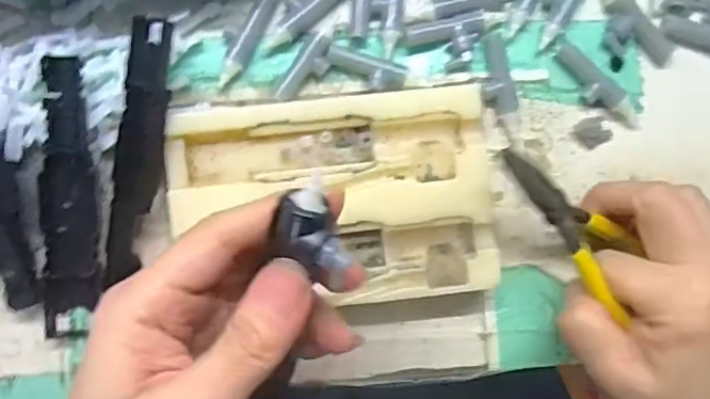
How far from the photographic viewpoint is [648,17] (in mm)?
302

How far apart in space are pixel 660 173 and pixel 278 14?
0.20 m

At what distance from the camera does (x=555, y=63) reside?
29.6 cm

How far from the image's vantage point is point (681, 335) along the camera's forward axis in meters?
0.24

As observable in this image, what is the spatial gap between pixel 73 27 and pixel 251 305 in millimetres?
168

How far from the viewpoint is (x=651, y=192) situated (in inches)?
10.12

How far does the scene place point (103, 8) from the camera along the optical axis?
0.27 metres

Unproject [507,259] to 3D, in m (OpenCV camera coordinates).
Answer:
(0.071, 0.028, 0.290)

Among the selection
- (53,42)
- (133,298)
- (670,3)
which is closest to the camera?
(133,298)

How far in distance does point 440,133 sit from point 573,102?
7.1 centimetres

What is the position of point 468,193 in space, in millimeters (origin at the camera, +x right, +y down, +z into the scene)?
(49, -3, 269)

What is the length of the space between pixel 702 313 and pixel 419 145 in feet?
0.42

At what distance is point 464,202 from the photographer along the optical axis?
0.27 m

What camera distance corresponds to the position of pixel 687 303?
0.24 metres

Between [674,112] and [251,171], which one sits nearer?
[251,171]

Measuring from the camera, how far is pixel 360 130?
272mm

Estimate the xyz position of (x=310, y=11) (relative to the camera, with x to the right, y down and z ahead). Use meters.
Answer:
(-0.020, -0.085, 0.278)

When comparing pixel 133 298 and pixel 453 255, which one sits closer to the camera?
pixel 133 298

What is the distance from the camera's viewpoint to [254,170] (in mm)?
272

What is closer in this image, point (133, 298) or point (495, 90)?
point (133, 298)

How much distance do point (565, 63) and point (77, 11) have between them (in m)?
0.23

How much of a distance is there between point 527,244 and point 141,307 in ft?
0.60

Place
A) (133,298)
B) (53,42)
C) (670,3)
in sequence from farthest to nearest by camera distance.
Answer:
(670,3)
(53,42)
(133,298)
